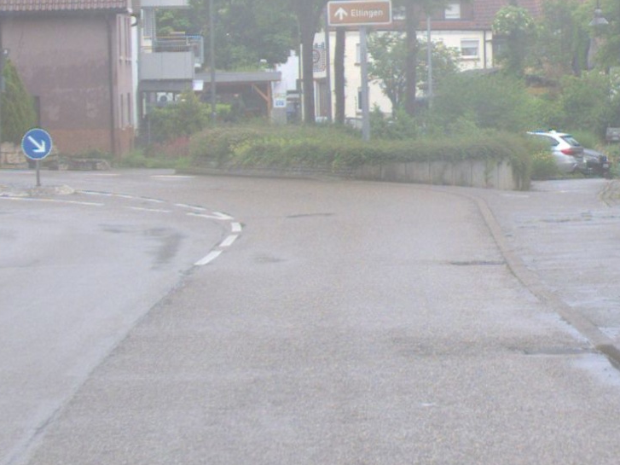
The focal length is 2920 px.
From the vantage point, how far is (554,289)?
25782 mm

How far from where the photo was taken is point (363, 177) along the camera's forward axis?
58669 millimetres

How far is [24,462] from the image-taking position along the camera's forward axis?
13306 millimetres

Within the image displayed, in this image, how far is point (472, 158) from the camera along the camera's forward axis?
5881 centimetres

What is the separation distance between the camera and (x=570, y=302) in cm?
2377

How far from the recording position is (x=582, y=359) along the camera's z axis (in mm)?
18934

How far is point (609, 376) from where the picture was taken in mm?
17383

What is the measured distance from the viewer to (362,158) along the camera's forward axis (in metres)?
59.4
